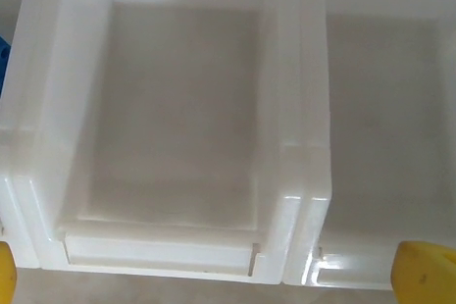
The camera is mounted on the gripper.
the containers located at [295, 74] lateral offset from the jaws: Right: 4.1 cm.
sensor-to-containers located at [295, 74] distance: 16.9 cm.
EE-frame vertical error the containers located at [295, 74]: Up: 1.5 cm.
